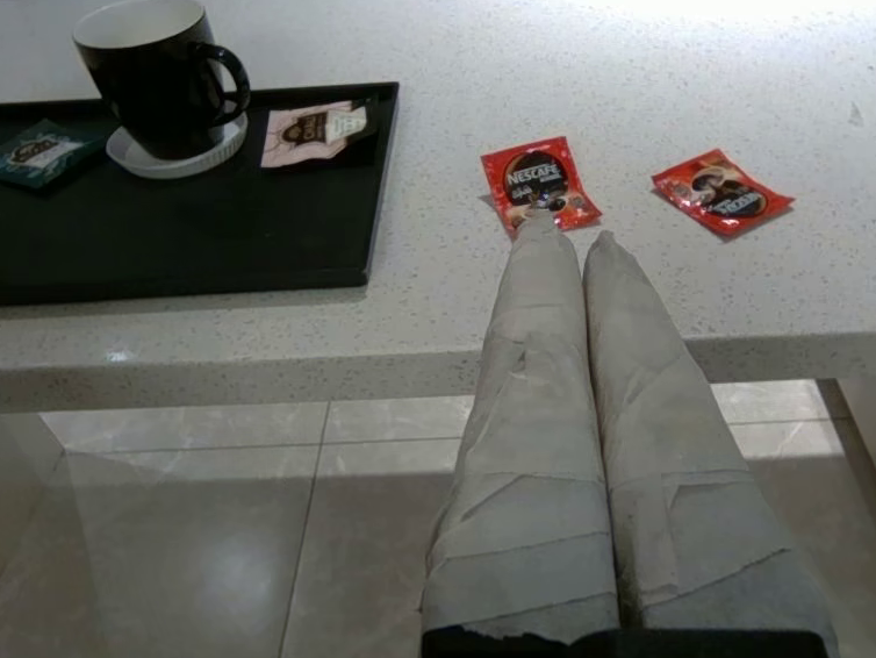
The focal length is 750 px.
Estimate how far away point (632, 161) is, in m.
0.56
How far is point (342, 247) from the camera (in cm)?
49.2
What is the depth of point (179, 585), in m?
1.24
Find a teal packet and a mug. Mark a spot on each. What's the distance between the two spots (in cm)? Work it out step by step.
Teal packet: at (50, 148), depth ~ 58.0 cm
Mug: at (153, 58), depth ~ 50.5 cm
Gap across the image ~ 12.6 cm
Depth gap = 58.0 - 50.5 = 7.5 cm
Total distance = sqrt(gap across the image**2 + depth gap**2) = sqrt(12.6**2 + 7.5**2) = 14.7 cm
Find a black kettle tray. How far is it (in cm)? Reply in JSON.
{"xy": [246, 227], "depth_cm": 51.0}
